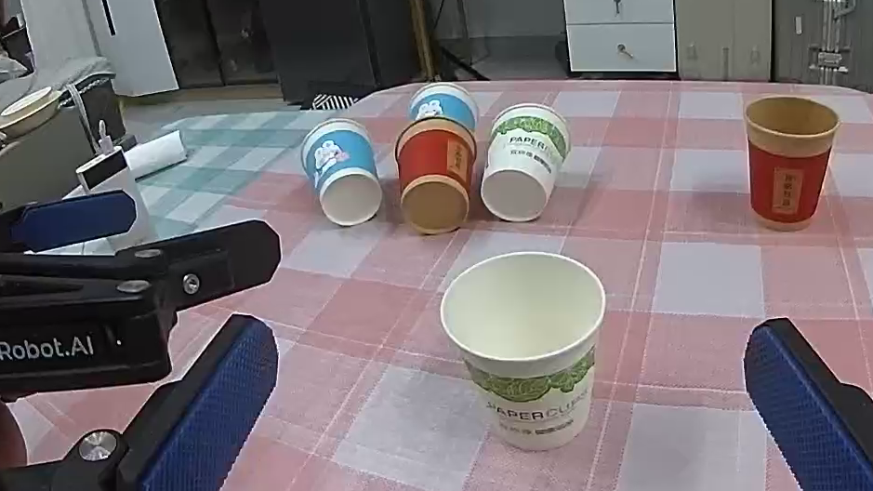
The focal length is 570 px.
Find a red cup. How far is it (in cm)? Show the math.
Position in the image: (435, 151)
Edges: (399, 175), (470, 175)
Size in pixels = 470 - 399 = 71 px
Actual size ~ 5.9 cm
Distance = focal length * actual size / size in pixels = 570 * 5.9 / 71 = 47.4 cm
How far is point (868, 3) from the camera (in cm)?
139.6
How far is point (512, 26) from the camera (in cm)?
239.2
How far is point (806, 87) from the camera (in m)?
0.640
